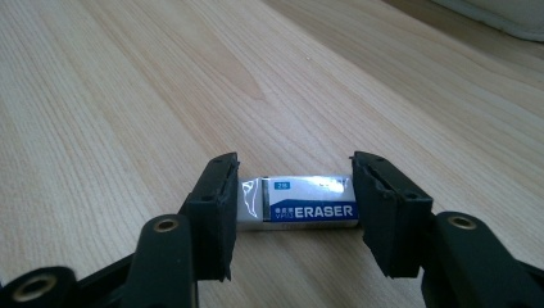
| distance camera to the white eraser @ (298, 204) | 3 inches |
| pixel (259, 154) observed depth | 5 inches |
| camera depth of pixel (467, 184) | 5 inches |
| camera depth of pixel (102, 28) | 7 inches |
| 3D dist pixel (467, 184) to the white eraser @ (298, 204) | 3 inches |
